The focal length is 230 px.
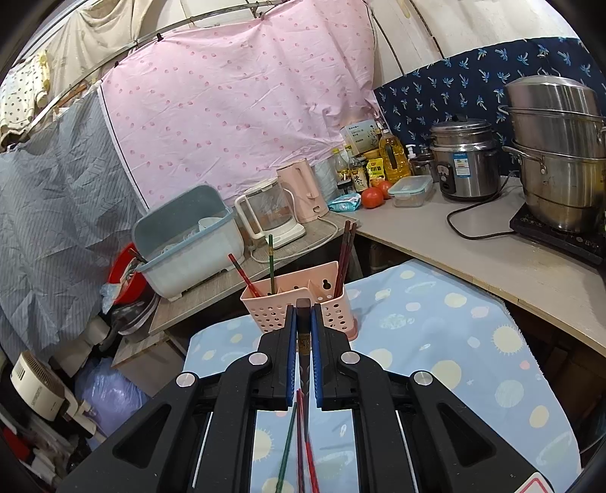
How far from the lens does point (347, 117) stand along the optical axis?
108.4cm

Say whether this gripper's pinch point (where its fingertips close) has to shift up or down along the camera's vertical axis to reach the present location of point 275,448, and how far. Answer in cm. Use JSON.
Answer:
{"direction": "down", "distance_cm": 26.0}

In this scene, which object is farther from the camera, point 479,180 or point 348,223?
point 479,180

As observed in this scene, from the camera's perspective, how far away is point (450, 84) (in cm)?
61.6

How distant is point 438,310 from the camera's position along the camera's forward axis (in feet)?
1.286

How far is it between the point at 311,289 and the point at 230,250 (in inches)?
16.69

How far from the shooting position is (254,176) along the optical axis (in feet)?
3.221

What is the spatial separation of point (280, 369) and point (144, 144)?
107.6cm

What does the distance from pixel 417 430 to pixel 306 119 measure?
117.5 cm

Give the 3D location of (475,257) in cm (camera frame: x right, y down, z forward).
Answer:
(37.6, 0.6, 42.1)

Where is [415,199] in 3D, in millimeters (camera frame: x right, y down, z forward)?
(383, -192, 735)

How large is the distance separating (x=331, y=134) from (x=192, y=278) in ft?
3.100

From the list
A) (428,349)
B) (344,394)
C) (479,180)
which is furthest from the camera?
(479,180)

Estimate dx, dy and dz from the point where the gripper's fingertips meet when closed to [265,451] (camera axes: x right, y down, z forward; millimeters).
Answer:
(-62, 268, 137)

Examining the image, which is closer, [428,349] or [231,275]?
[428,349]

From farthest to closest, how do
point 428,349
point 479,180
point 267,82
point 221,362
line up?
point 267,82 → point 479,180 → point 221,362 → point 428,349

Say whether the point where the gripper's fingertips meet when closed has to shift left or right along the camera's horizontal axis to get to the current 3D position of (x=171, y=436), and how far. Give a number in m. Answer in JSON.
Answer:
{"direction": "left", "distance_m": 0.036}

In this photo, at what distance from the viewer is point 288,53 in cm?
84.4

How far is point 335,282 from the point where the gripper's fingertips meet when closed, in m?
0.291

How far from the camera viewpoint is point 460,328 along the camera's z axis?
1.088 feet

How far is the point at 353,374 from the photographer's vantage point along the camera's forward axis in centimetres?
6.9

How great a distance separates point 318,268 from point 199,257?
0.481 m

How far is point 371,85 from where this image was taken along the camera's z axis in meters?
1.009

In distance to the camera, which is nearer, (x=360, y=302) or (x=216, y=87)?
(x=360, y=302)

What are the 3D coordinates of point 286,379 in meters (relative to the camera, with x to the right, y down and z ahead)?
(-0.006, 0.041, 0.070)

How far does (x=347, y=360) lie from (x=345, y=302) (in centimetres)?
33.2

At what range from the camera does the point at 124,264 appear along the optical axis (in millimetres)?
880
